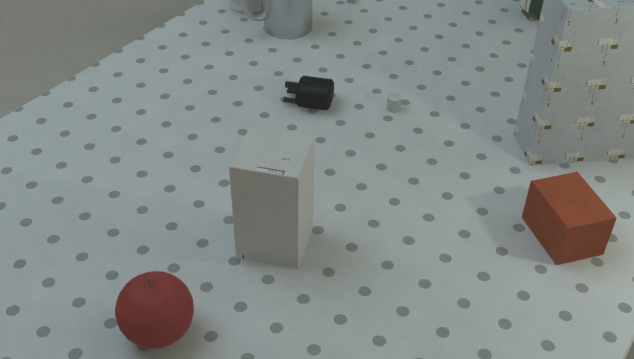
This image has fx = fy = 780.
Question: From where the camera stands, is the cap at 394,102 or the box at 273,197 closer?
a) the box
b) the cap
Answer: a) the box

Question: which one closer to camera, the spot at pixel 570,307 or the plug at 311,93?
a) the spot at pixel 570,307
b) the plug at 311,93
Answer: a) the spot at pixel 570,307

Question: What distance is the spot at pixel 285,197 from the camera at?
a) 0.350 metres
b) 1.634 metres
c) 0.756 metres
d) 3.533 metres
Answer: c) 0.756 metres

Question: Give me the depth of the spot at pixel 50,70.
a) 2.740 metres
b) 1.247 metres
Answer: a) 2.740 metres

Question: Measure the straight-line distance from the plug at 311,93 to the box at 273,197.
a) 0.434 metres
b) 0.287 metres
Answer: b) 0.287 metres

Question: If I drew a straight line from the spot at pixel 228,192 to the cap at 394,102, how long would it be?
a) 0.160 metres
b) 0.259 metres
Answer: b) 0.259 metres

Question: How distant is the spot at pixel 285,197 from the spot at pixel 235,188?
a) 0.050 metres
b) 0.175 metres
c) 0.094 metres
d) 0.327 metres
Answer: a) 0.050 metres

